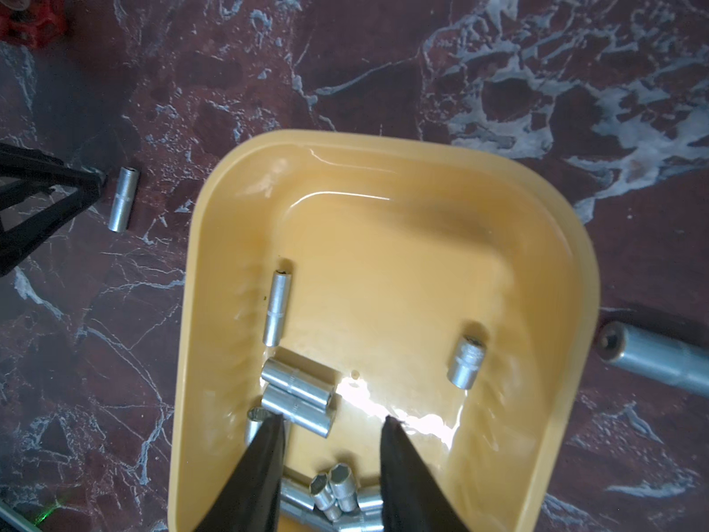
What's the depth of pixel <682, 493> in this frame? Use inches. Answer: About 6.7in.
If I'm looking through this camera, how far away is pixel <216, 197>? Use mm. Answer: About 135mm.
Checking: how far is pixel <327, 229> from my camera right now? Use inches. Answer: About 7.4in.
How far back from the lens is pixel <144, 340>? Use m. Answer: About 0.233m.
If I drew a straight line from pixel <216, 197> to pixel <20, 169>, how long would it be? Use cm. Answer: About 12.4cm.
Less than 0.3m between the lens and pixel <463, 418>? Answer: Yes.
